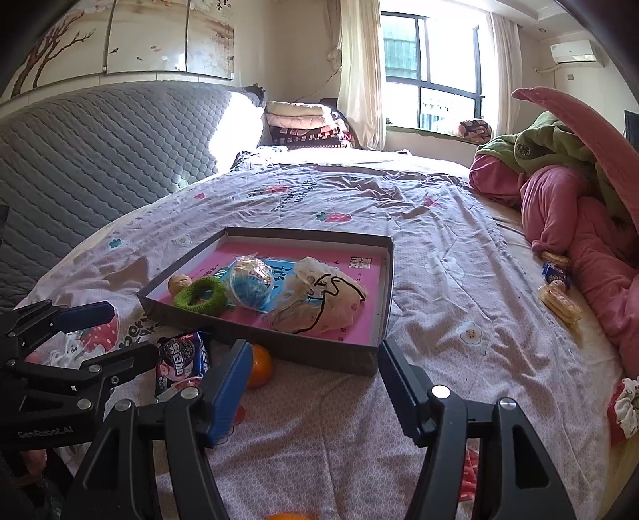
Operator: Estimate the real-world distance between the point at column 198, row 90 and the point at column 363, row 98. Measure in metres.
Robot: About 1.81 meters
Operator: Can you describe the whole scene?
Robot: This is a bright bedroom seen from low over a bed with a pale patterned sheet and a grey quilted headboard. A shallow dark-edged box with a pink and blue inside holds a few small items, with black and blue gripper jaws in front of it. Behind the bed are a pile of folded bedding and a window with light curtains, and pink and green bedding is bunched up on the right.
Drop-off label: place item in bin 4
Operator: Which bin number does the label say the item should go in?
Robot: The label says bin 4.
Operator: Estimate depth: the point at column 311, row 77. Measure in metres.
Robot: About 2.05 meters
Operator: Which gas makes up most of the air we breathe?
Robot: Nitrogen
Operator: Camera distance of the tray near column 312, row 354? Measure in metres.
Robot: About 0.20 meters
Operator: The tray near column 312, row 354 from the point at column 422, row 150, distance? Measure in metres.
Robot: About 2.89 meters
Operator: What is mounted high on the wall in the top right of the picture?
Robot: It is a white air conditioner.
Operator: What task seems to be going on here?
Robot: The grippers seem to be tidying up small items on a bed, perhaps by sorting them into the box.
